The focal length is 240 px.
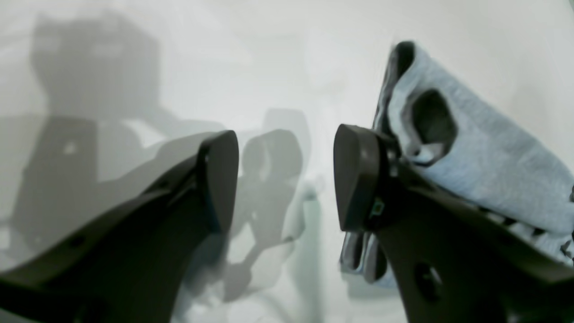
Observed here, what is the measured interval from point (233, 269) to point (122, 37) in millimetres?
149

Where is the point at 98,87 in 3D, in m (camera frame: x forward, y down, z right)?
(0.128, -0.041, -0.103)

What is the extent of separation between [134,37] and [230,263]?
0.467 feet

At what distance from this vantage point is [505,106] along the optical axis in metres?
0.279

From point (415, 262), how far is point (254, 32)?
0.524 ft

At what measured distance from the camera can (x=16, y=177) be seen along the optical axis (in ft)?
0.375

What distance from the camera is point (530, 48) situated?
305mm

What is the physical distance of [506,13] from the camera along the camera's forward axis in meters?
0.283

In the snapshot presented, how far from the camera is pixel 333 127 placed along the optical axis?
0.602ft

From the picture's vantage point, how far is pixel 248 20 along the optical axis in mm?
160

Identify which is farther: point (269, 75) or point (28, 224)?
point (269, 75)

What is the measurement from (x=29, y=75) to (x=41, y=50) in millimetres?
14

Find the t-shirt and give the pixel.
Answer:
(471,166)

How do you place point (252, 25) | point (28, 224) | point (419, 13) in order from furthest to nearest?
point (419, 13) > point (252, 25) > point (28, 224)

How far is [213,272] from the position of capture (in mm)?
148

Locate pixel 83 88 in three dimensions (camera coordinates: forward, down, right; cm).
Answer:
(12.6, -4.0, -10.9)

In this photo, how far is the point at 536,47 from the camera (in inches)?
12.22

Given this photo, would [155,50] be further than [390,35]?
No
